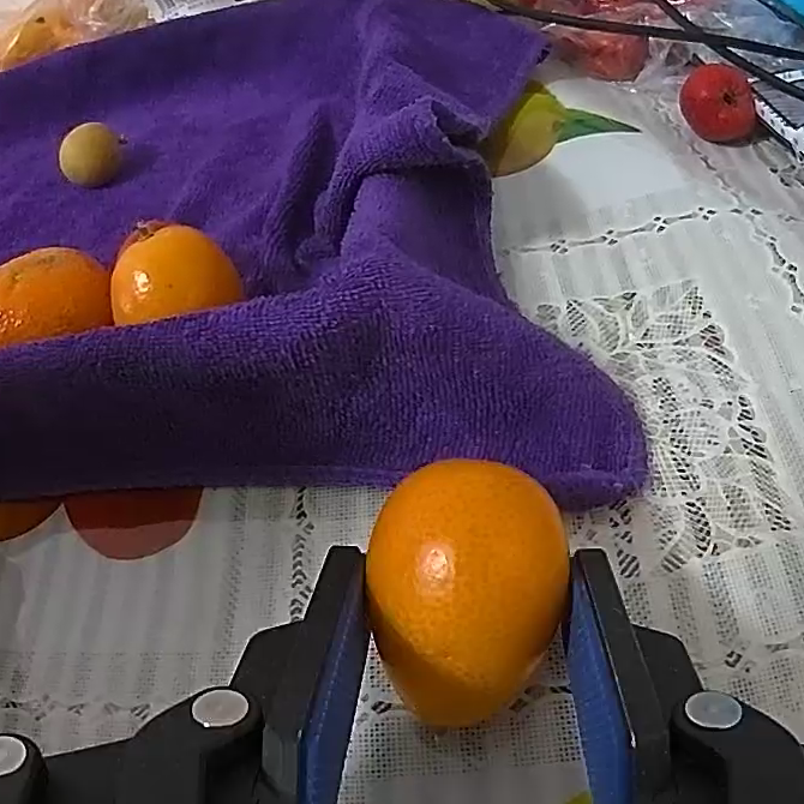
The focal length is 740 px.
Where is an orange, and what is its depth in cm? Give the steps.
Location: (468, 564)
Edges: (367, 592), (568, 592)
Span in the image = 568 - 367 = 201 px
Physical span: about 3.0 cm
Depth = focal length * physical span / span in the image = 740 * 3.0 / 201 = 11.0 cm
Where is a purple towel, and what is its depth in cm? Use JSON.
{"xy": [316, 131], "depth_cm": 23.0}
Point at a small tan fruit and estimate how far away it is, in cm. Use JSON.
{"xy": [89, 153], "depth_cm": 23.2}
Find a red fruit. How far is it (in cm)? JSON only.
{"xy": [715, 99], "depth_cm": 22.4}
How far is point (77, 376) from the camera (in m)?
0.135
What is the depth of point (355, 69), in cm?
25.6
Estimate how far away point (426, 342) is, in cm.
13.6
